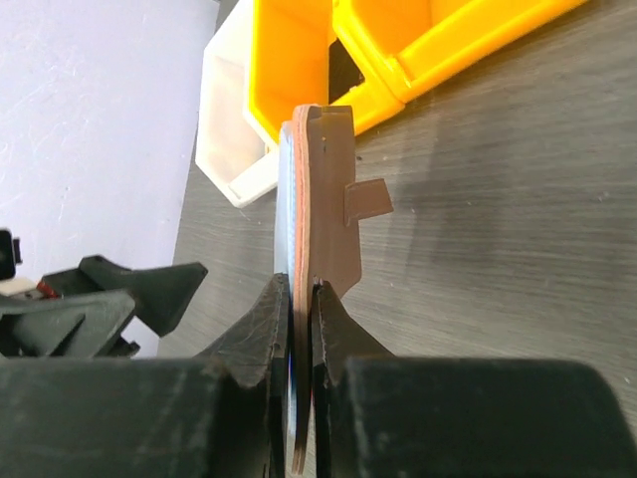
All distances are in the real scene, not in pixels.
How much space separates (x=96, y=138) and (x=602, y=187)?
71.8 cm

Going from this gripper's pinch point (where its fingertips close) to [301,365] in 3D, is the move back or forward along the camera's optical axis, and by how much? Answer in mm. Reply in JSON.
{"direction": "back", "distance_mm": 43}

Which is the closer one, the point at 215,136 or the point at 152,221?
the point at 215,136

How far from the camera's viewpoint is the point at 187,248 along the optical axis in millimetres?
660

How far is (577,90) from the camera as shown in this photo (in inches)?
8.60

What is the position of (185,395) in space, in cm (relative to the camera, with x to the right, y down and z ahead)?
(-1.0, 1.2, 3.2)

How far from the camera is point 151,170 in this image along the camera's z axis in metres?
0.75

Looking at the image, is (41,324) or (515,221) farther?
(41,324)

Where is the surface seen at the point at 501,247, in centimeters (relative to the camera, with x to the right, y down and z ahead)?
(10.1, 0.5, 23.9)

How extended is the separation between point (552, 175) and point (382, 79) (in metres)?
0.12

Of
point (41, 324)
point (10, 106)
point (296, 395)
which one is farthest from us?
point (10, 106)

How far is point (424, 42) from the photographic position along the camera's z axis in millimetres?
245

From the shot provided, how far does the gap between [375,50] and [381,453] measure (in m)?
0.27

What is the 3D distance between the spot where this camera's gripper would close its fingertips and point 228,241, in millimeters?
407

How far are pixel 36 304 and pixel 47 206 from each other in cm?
48.8

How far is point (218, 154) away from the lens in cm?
44.9

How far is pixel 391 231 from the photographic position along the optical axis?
12.21 inches

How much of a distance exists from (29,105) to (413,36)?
2.046ft

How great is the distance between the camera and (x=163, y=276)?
1.159ft

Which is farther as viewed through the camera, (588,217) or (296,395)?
(588,217)

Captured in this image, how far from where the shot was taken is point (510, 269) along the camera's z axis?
0.765 ft

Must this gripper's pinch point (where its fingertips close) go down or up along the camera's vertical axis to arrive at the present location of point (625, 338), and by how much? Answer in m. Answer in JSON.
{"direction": "down", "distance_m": 0.025}

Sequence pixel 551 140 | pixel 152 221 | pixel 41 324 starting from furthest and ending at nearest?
pixel 152 221
pixel 41 324
pixel 551 140

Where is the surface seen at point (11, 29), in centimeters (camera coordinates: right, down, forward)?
(-45.6, -31.1, 62.4)

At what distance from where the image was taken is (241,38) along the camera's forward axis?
44.5cm

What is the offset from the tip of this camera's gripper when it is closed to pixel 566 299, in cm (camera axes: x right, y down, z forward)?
(12.5, 1.2, 5.8)

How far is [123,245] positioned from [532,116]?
67.8 centimetres
